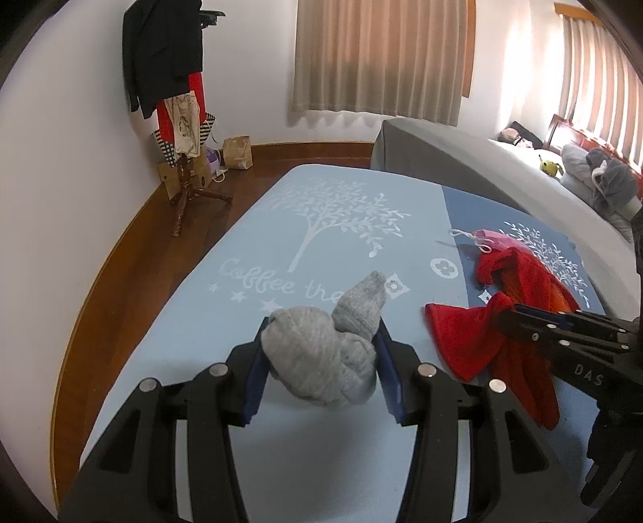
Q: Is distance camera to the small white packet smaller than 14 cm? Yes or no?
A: small white packet not found
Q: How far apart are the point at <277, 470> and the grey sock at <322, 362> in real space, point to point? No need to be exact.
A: about 10 cm
